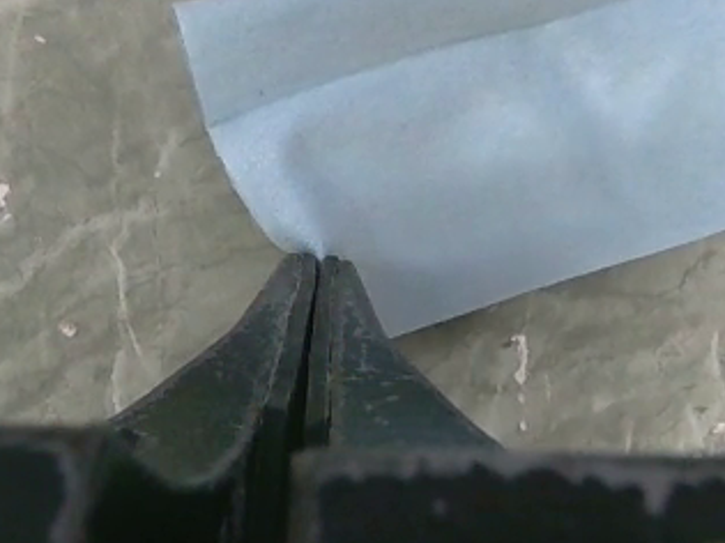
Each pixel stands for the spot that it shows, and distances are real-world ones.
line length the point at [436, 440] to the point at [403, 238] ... 3.5 in
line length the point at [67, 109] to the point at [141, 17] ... 0.8 in
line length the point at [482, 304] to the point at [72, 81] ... 3.3 in
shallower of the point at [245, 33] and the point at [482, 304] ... the point at [245, 33]
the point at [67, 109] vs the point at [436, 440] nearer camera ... the point at [436, 440]
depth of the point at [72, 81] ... 5.8 in
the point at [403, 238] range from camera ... 6.4 in
